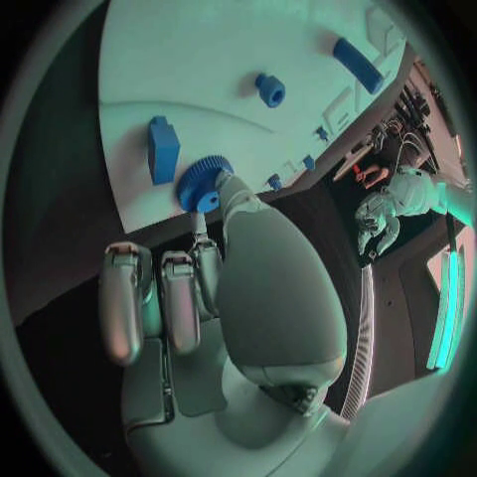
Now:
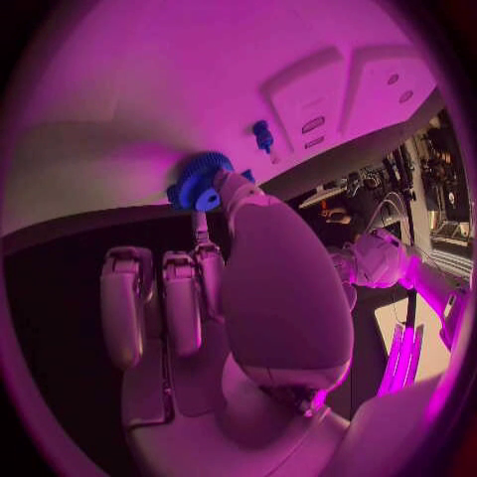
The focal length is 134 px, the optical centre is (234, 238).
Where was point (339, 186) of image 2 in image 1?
[365, 145]
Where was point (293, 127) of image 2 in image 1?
[334, 123]
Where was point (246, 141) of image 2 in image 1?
[312, 138]
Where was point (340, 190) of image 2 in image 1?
[368, 148]
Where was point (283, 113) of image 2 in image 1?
[331, 120]
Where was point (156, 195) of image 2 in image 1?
[262, 183]
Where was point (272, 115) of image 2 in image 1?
[324, 122]
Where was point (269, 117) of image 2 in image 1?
[323, 123]
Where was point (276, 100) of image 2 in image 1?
[329, 117]
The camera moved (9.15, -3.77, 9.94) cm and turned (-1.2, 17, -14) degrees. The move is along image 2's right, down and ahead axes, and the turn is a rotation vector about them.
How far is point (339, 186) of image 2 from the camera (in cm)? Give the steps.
Match in image 1: (365, 145)
Lens distortion: too large to triangulate
Depth by eye ≈ 114.0 cm
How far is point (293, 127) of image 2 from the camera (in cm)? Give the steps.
Match in image 1: (334, 123)
Lens distortion: too large to triangulate
Depth by eye ≈ 9.6 cm
